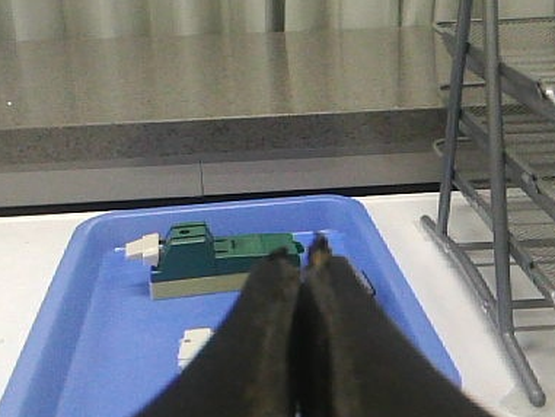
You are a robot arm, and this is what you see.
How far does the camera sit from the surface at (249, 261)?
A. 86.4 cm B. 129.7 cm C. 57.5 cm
C.
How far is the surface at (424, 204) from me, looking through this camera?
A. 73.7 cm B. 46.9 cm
A.
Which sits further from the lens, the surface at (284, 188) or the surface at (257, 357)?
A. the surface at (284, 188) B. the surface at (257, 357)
A.
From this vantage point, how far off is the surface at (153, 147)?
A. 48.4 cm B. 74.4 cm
B.
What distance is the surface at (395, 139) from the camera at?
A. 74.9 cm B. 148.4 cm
A.
